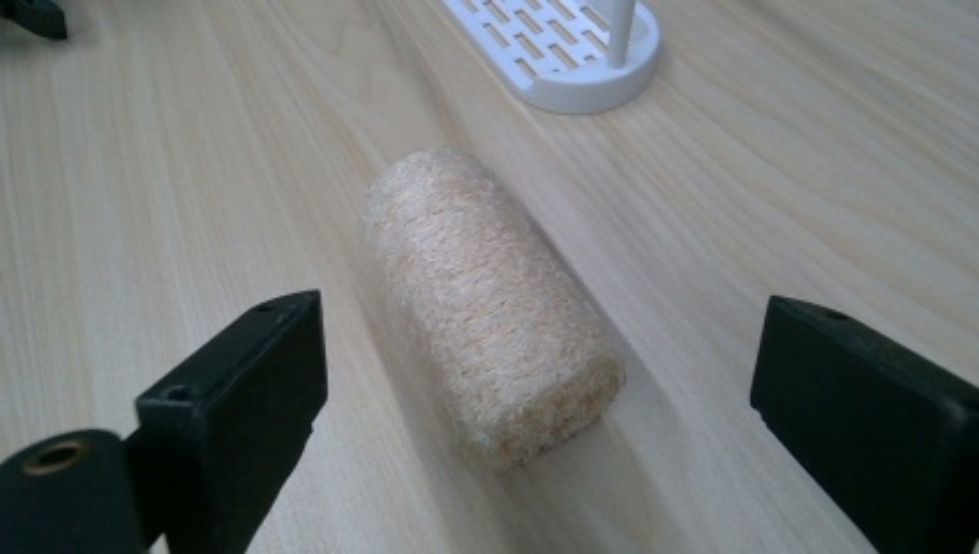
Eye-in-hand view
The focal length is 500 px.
Operator: Which way does the white slotted rack at (552, 54) need to move relative to the camera to reach the loofah, farther or closer?
Robot: Closer.
Operator: Is the loofah too wide for the jaws at an opening of 4 inches?
Robot: No.
Operator: Vertically in the frame, which direction is the loofah from the white slotted rack at (552, 54): down or up?
Robot: Down.
